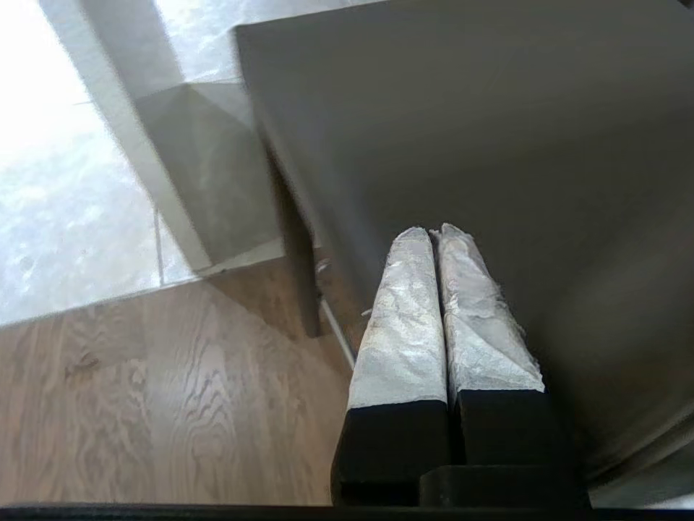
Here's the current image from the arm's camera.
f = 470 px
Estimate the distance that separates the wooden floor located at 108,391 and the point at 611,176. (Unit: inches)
33.0 in
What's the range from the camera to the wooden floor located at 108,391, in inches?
33.0 in
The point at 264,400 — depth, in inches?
32.5 in
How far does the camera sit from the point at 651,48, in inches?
15.8 in
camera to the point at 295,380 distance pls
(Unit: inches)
33.2 in
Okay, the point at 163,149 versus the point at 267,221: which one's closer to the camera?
The point at 163,149
